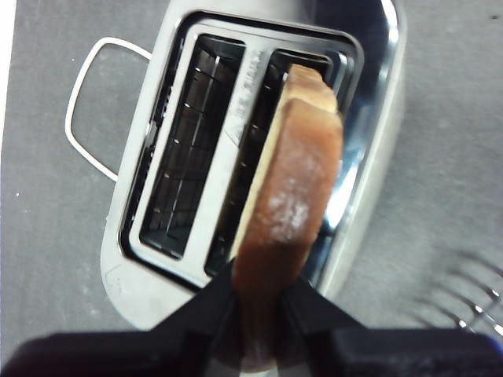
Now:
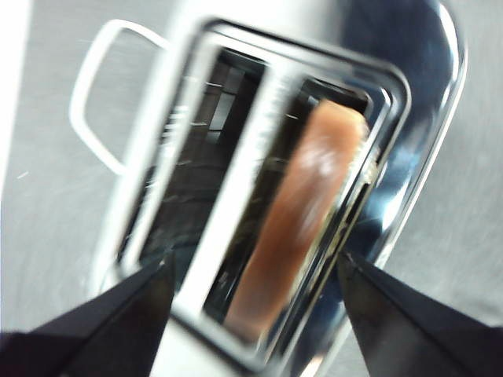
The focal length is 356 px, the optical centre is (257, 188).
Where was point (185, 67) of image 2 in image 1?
[173, 56]
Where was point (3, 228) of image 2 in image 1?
[2, 247]
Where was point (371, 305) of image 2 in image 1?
on the gripper
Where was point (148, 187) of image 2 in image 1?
[147, 166]
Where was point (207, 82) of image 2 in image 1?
[193, 67]
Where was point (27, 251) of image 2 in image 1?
[28, 267]
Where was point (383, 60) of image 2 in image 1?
[337, 28]
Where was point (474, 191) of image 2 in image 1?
[439, 153]
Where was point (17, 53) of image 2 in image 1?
[4, 78]
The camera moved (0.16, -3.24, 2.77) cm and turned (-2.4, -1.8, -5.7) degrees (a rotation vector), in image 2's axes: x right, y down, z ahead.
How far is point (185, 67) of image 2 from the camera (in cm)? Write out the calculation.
Match in image 1: (173, 56)
Lens distortion: small
With the camera's turn undone = (173, 56) rotated by (2.4, 1.8, 5.7) degrees = (198, 32)
Parallax in y = 32 - 67 = -35 px
Pixels from centre = 32 - 188 = -156 px
Depth = (focal length · move down - pixels from centre · move ahead) / parallax = (356 · (-3.24) - (-156) · 2.77) / (-35) = (-1153.44 - (-432.12)) / (-35) = -721.32 / (-35) = 20.6 cm
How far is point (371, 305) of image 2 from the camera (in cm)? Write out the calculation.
Match in image 1: it moves with the camera, so can't triangulate
Estimated depth ≈ 10.2 cm
